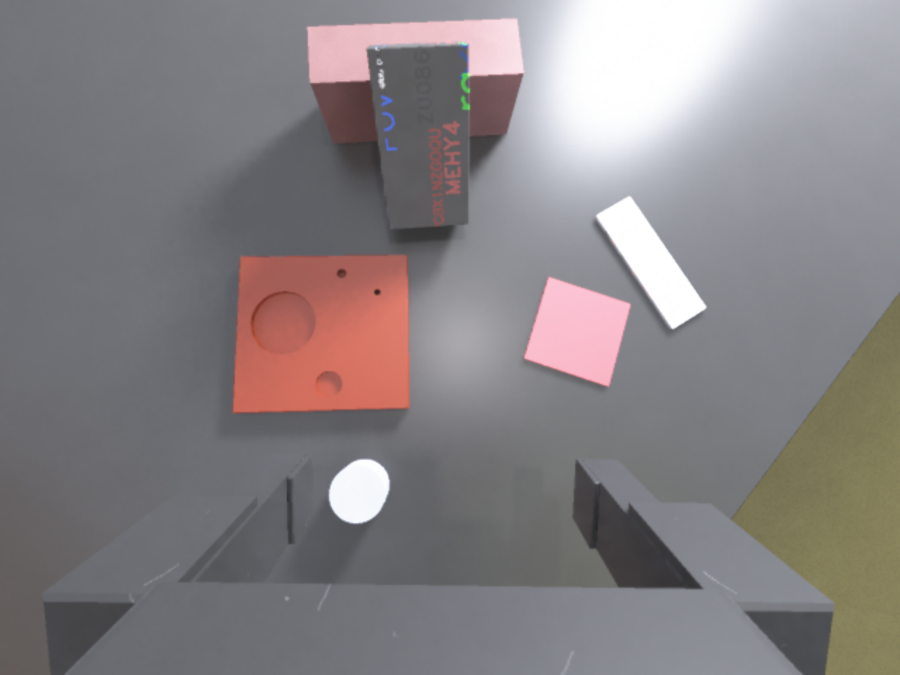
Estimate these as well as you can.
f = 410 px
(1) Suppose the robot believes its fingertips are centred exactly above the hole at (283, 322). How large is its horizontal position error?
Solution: 12.1 centimeters
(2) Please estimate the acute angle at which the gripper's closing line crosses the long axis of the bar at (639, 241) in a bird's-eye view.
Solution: 58°
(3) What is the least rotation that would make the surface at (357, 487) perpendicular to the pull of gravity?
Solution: 0°
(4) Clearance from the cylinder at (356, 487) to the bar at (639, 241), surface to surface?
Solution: 19.6 centimeters
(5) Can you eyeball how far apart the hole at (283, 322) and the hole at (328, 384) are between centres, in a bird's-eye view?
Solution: 4.6 centimeters
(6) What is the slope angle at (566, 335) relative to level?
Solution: 0°
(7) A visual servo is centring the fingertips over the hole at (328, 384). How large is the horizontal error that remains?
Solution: 7.6 centimeters
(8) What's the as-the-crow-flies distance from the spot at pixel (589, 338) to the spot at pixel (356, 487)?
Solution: 16.2 centimeters
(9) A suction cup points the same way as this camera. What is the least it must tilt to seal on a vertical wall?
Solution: 81°
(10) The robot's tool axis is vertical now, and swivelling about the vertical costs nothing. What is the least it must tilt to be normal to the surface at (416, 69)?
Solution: 46°
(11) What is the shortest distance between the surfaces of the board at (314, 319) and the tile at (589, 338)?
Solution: 7.1 centimeters
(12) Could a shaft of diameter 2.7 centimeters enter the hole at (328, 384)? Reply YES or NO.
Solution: NO
